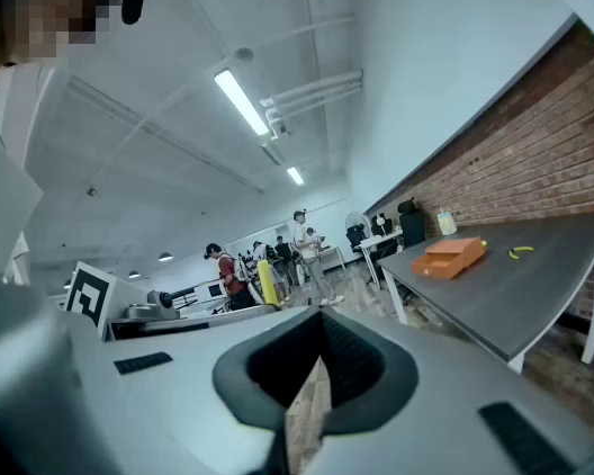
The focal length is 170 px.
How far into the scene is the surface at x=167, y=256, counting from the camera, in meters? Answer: 5.490 meters.
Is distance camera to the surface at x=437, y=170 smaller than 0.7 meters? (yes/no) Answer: No.
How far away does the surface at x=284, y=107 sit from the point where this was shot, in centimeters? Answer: Depth: 177.2 centimeters.
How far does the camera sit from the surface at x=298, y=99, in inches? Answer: Roughly 67.4 inches from the viewpoint.
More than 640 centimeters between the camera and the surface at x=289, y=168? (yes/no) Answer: No.
